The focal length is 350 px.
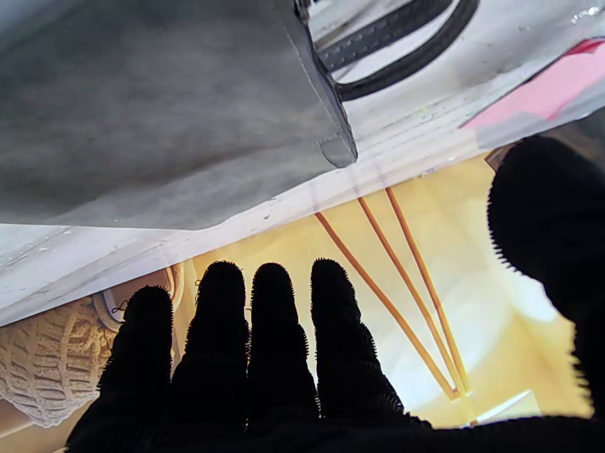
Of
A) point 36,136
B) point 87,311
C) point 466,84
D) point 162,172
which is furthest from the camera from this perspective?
point 87,311

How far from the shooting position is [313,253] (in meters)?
0.587

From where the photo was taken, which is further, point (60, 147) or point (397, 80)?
point (397, 80)

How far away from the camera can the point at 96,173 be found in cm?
14.7

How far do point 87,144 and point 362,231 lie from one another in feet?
1.741

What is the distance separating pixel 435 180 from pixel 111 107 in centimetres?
66.6

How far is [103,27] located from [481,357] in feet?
2.130

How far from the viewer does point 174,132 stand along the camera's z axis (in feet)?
0.464

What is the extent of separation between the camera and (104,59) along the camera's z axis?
91 millimetres

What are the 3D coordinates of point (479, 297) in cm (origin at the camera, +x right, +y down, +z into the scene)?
(30.1, 12.1, 61.4)

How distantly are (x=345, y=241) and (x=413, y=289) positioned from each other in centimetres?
13.8

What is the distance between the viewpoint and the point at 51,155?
0.122 metres

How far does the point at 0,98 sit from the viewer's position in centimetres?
8.9

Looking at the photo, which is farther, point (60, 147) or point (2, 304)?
point (2, 304)

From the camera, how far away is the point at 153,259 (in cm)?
43.6

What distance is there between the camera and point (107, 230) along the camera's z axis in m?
0.258

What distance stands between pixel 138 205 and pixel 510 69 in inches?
11.69

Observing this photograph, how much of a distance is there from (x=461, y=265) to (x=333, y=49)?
0.563 m

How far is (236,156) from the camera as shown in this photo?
196mm

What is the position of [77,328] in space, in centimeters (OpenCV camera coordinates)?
(-33.0, 15.0, 47.9)

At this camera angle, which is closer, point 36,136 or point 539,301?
point 36,136

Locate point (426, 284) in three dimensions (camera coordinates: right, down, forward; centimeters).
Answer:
(20.7, 9.8, 60.0)

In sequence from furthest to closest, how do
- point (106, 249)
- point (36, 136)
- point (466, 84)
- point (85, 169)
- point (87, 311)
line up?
1. point (87, 311)
2. point (106, 249)
3. point (466, 84)
4. point (85, 169)
5. point (36, 136)
